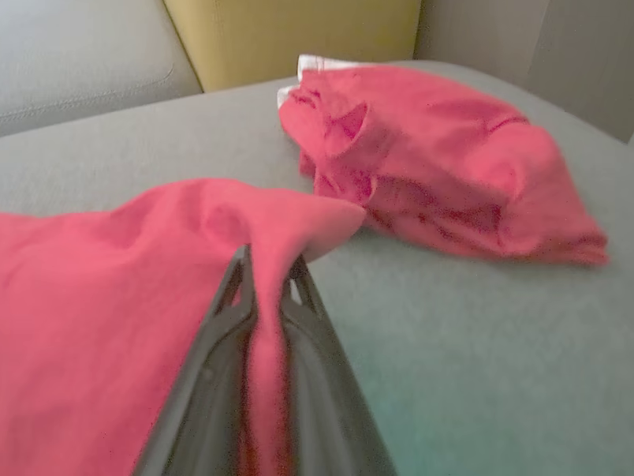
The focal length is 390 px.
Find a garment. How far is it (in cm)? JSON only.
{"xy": [421, 149], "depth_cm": 17.6}
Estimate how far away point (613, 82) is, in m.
0.450
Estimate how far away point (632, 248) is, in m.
0.195
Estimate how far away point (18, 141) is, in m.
0.342
